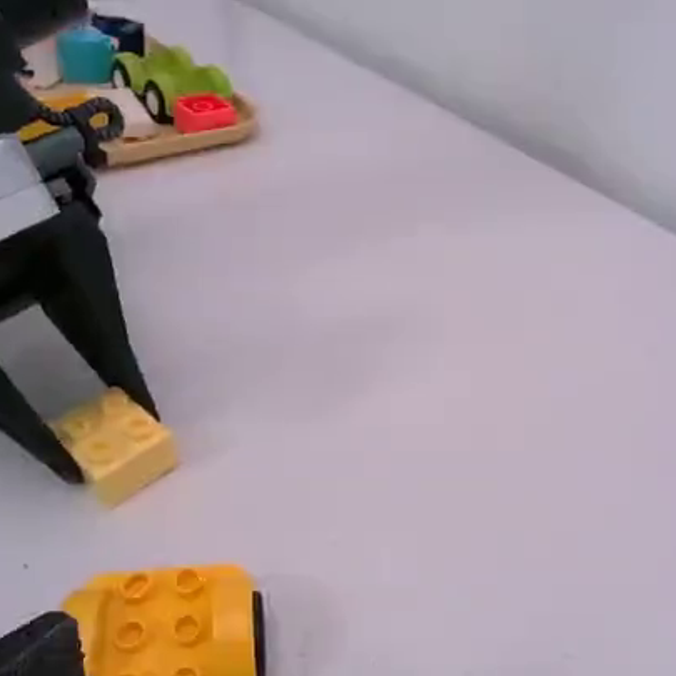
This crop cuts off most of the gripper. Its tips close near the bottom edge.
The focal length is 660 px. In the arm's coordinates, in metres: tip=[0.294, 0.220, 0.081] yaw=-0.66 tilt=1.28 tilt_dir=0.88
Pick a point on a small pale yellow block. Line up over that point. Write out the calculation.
Small pale yellow block: at (121, 448)
Spot straight below the gripper: below the image
Error right in the image ≈ -0.094 m
Error up in the image ≈ 0.122 m
Image right, in the arm's axes = (cos(yaw), sin(yaw)) = (cos(-0.66), sin(-0.66)) = (0.790, -0.613)
Image up, in the arm's axes = (-sin(yaw), cos(yaw)) = (0.613, 0.790)
Move = error right × image right + error up × image up = -0.094 × (0.790, -0.613) + 0.122 × (0.613, 0.790) = (0.001, 0.154) m
Goal = tip + move = (0.294, 0.220) + (0.001, 0.154) = (0.295, 0.374) m
Distance to move = √(0.001² + 0.154²) = 0.154 m
Lined up before moving (within 0.02 m)? 0.154 ≥ 0.02, so no
